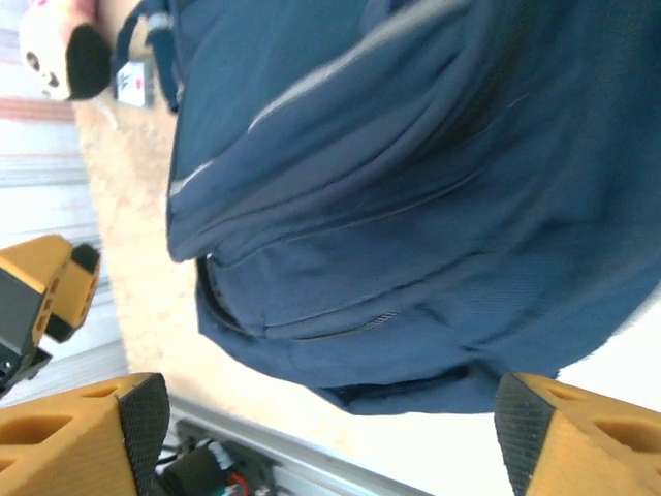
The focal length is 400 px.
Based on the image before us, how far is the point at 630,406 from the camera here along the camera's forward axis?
7.4cm

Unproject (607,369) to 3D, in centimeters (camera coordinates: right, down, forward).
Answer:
(14.6, 6.5, 21.1)

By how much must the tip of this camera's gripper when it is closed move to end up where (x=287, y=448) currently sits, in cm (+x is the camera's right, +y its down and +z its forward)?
(-4.7, 17.4, 32.3)

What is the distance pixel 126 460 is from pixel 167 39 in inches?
13.88

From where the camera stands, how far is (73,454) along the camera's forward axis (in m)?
0.063

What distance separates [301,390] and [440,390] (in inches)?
8.40

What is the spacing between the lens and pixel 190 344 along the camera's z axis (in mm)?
513

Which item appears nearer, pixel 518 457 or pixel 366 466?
pixel 518 457

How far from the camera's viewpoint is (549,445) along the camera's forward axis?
2.86 inches

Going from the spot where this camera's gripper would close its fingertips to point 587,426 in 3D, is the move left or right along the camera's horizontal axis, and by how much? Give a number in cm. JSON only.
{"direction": "right", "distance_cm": 4.2}

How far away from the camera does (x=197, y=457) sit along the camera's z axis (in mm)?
472

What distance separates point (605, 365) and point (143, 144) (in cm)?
51.1

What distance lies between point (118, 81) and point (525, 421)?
55.9 cm

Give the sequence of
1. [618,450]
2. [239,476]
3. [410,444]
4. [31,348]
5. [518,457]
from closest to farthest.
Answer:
[618,450]
[518,457]
[31,348]
[410,444]
[239,476]

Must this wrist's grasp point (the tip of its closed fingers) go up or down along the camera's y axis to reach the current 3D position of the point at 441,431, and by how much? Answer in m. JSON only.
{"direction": "down", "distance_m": 0.097}

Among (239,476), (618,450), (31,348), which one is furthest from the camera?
(239,476)

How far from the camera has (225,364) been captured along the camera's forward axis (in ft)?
1.531

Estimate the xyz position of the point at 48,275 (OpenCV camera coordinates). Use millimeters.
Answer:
(-162, 16, 228)

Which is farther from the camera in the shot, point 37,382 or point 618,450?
point 37,382

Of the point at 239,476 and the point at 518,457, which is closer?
the point at 518,457

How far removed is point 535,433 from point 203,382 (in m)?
0.495

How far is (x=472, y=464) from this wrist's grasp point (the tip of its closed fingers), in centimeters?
23.7

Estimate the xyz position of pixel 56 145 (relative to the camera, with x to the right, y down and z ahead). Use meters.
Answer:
(-0.436, -0.161, 0.631)

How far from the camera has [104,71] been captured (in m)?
0.490

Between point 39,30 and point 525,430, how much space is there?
57.1 centimetres

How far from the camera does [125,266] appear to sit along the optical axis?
60.5cm

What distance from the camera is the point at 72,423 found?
6.8 cm
